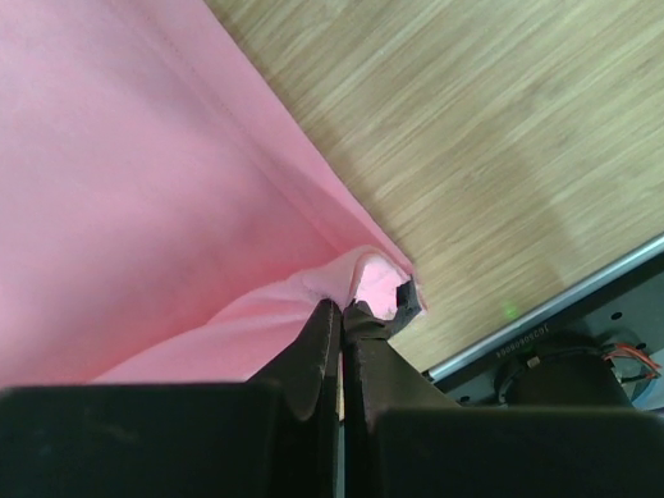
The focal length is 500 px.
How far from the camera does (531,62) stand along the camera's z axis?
182 millimetres

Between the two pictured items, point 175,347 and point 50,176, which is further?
point 175,347

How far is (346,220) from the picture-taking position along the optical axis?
0.729 ft

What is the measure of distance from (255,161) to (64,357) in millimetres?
155

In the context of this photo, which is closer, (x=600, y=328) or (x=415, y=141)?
(x=415, y=141)

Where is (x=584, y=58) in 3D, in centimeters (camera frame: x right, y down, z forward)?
(9.4, -7.1, 18.2)

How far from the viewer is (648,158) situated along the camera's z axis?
0.700 feet

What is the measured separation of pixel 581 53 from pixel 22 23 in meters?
0.191

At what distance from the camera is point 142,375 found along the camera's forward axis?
272 millimetres

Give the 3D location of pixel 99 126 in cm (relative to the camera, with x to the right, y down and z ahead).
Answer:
(-8.4, -4.5, 18.5)

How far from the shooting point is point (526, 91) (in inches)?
7.43

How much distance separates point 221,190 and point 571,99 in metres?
0.144

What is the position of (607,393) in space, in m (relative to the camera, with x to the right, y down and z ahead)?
(0.141, 0.074, 0.249)

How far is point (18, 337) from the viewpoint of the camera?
0.250 meters

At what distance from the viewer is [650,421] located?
0.033 meters

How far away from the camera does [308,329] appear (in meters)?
0.119

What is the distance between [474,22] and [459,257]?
0.363 ft

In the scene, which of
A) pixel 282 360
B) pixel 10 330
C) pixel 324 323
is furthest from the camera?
pixel 10 330

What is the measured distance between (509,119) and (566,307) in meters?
0.129

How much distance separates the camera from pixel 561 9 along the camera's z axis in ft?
0.558

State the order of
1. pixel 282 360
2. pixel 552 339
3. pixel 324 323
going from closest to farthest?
pixel 282 360 < pixel 324 323 < pixel 552 339

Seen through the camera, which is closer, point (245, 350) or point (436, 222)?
point (436, 222)

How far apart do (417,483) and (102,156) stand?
0.193 metres
